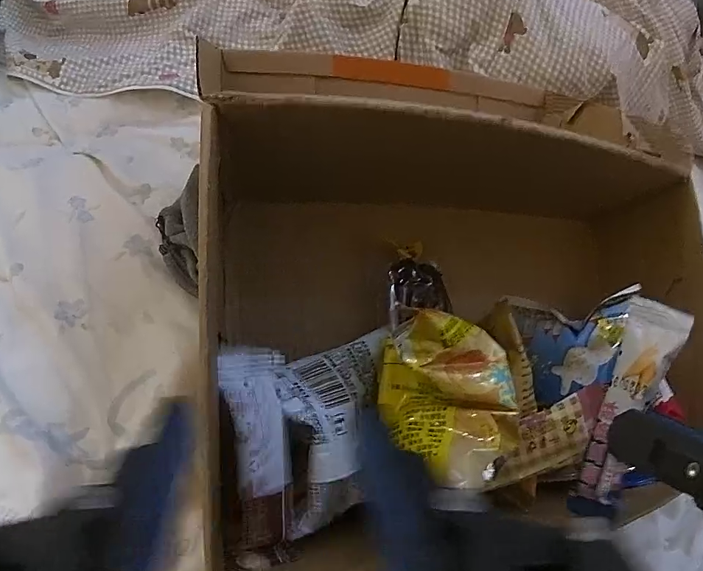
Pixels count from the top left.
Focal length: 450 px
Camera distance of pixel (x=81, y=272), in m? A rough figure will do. 0.27 m.
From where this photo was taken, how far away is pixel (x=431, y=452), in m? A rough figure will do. 0.15 m.
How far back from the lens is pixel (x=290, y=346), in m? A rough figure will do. 0.24 m.
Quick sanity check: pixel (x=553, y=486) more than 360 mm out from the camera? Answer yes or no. No.
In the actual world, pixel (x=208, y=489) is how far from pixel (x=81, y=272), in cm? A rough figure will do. 21 cm.
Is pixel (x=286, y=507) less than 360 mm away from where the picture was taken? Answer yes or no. Yes.
